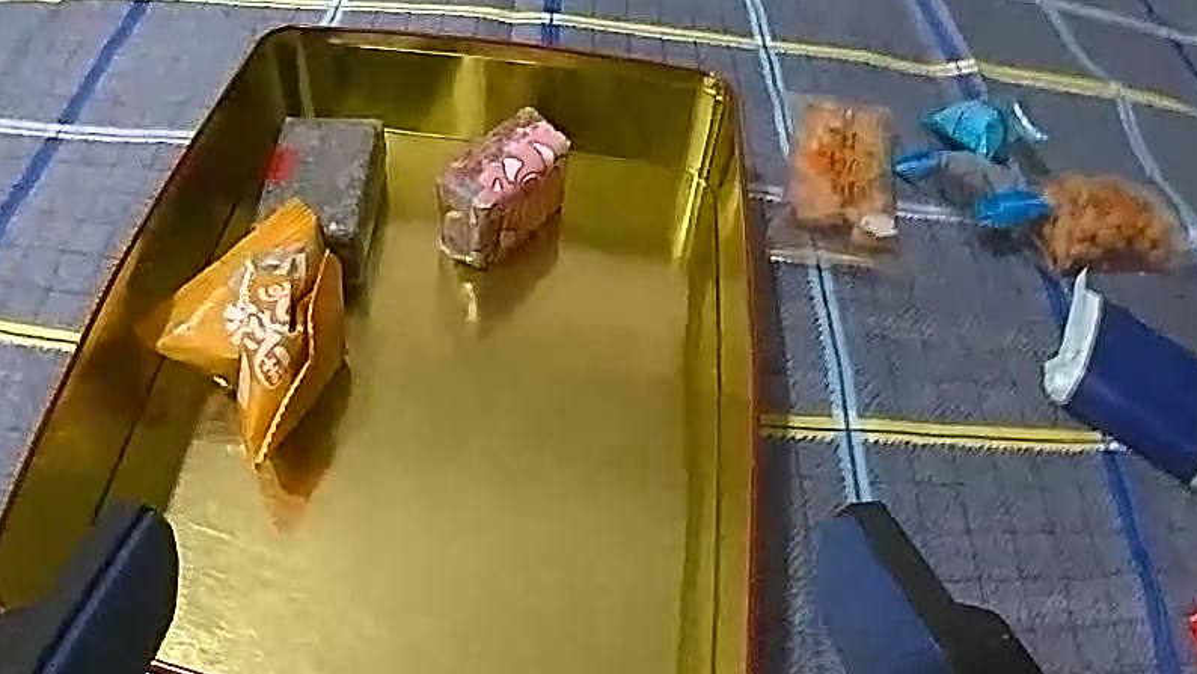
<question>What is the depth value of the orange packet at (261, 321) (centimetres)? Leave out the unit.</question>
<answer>25.1</answer>
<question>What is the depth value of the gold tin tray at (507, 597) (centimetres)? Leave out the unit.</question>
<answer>24.0</answer>
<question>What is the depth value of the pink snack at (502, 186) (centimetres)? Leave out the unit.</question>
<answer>30.2</answer>
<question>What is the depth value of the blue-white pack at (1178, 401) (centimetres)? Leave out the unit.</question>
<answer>26.8</answer>
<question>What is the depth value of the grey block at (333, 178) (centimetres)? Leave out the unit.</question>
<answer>30.9</answer>
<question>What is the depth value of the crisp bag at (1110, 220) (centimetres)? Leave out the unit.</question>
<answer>32.5</answer>
